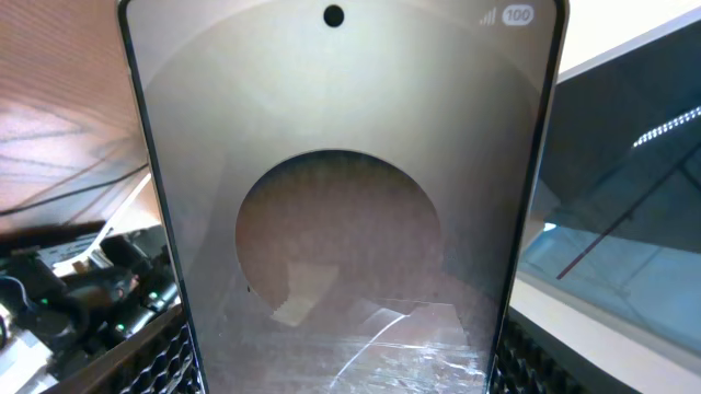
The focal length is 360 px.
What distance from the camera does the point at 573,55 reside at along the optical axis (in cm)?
51.1

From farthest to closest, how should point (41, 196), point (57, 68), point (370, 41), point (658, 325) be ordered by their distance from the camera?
1. point (658, 325)
2. point (41, 196)
3. point (57, 68)
4. point (370, 41)

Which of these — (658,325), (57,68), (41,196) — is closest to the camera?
(57,68)

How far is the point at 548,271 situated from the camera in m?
1.712

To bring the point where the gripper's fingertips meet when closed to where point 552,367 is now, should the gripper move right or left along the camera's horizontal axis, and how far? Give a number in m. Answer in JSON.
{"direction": "right", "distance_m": 0.037}

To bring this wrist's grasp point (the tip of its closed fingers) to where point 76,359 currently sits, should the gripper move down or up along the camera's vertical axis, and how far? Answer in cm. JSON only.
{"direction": "down", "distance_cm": 17.1}

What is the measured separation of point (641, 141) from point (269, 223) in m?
0.980

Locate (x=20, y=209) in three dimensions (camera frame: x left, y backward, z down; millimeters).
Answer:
(408, -431, 15)

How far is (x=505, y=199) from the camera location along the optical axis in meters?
0.076

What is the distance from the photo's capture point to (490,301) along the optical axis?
8.5cm

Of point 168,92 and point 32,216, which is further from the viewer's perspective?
point 32,216

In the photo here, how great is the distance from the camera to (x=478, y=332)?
3.47 inches

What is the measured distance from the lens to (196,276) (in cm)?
8.6

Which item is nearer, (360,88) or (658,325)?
(360,88)

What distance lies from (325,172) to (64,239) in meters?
0.650

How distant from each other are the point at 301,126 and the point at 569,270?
1838mm

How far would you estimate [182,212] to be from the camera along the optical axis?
8.0 cm

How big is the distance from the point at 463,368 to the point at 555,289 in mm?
1884

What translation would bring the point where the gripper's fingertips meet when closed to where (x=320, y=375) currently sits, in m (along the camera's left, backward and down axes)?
(0.008, -0.002, 0.015)

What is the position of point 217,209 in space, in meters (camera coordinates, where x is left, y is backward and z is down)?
(0.031, -0.080, 0.003)

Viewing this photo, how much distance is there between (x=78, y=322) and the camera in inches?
17.93

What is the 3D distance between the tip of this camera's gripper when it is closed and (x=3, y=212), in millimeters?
520

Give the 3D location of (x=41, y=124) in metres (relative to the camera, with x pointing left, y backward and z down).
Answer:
(0.307, -0.346, -0.072)

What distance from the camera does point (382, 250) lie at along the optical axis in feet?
0.271

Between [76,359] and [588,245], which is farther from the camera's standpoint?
[588,245]

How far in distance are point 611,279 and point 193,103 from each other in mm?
1730

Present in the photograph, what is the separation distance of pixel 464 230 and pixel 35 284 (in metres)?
0.587
